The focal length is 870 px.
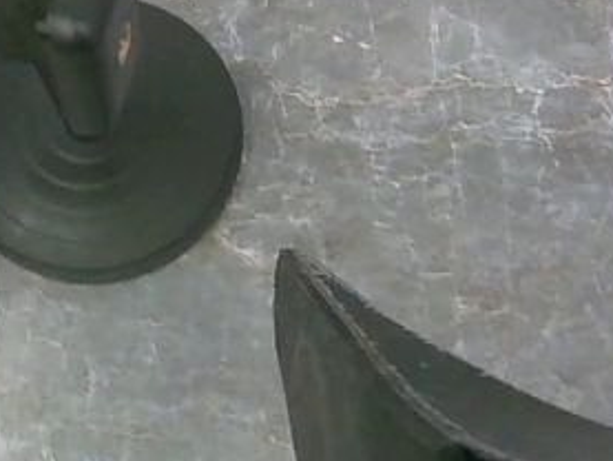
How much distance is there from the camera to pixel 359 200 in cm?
33.0

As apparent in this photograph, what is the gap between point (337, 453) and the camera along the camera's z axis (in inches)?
4.32

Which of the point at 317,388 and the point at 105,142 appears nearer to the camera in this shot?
the point at 317,388

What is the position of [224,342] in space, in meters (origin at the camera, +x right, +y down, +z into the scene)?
(-0.030, 0.040, 0.314)

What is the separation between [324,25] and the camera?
1.128 feet

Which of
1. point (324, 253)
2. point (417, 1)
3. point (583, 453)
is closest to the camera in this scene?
point (583, 453)

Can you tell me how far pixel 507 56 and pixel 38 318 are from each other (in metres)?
0.205

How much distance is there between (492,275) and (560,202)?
0.038 metres

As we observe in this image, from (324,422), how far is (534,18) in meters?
0.275

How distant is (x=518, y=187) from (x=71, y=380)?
178 mm

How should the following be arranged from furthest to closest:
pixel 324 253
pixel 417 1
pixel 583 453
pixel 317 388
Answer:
pixel 417 1
pixel 324 253
pixel 317 388
pixel 583 453

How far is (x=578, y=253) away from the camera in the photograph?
0.335 meters

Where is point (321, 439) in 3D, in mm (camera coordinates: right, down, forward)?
(2, 27, 118)

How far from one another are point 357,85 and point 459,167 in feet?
0.160

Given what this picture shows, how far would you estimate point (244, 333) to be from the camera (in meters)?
0.315

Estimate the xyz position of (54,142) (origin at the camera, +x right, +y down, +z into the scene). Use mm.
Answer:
(-90, -31, 300)

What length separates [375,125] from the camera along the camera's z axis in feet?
1.106

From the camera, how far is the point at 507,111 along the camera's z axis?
0.344 metres

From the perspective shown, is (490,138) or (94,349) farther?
(490,138)

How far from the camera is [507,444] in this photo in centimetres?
7.5

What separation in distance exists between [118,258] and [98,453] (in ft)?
0.222

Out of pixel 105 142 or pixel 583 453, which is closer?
pixel 583 453

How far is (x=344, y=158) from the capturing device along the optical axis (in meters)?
0.333
